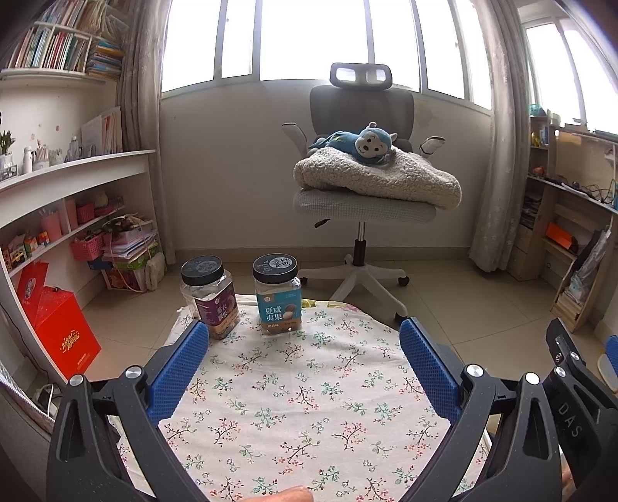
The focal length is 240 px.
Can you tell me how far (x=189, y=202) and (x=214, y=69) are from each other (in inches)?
32.43

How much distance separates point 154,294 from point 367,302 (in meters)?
1.097

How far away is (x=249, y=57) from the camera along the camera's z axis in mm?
975

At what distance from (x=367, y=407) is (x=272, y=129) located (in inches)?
49.84

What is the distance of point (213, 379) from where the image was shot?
0.391 meters

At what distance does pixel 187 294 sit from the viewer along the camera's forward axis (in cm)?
45.4

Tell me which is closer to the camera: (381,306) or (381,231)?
(381,306)

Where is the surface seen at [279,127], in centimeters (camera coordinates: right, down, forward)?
(-13.3, -68.7, 113.9)

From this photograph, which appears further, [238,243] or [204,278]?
[238,243]

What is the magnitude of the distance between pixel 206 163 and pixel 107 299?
3.215 ft

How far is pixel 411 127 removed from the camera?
35.50 inches

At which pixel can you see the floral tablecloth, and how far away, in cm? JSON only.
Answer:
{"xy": [294, 406], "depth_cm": 35.0}

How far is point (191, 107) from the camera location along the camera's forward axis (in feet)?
3.437

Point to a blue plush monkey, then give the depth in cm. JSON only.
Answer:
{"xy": [367, 143], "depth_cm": 67.4}

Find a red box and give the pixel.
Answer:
[58,332]

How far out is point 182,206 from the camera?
1282 millimetres

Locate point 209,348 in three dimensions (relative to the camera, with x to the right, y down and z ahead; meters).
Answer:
(-0.206, 0.200, 0.459)

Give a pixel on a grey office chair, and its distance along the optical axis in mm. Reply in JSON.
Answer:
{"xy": [363, 209], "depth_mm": 691}

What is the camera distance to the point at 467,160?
3.891ft

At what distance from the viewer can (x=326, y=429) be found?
0.305 metres
